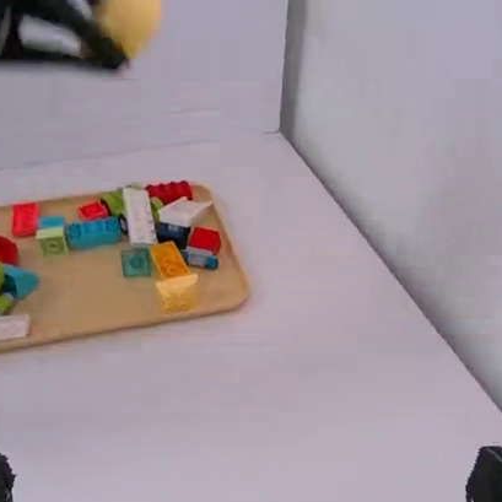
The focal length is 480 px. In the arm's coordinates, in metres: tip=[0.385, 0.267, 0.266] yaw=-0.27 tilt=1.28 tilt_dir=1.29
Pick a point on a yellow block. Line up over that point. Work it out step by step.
Yellow block: pixel (178, 293)
Spot straight below the gripper: below the picture
Gap right in the picture ≈ -0.063 m
Gap up in the picture ≈ 0.346 m
Picture right, in the arm's axes = (cos(yaw), sin(yaw)) = (cos(-0.27), sin(-0.27)) = (0.964, -0.267)
Picture up, in the arm's axes = (-sin(yaw), cos(yaw)) = (0.267, 0.964)
Move = gap right × picture right + gap up × picture up = -0.063 × (0.964, -0.267) + 0.346 × (0.267, 0.964) = (0.032, 0.350) m
New position = tip + move = (0.385, 0.267) + (0.032, 0.350) = (0.417, 0.617) m
Distance to move = √(0.032² + 0.350²) = 0.351 m
Already lined up (within 0.02 m)? 0.351 ≥ 0.02, so no
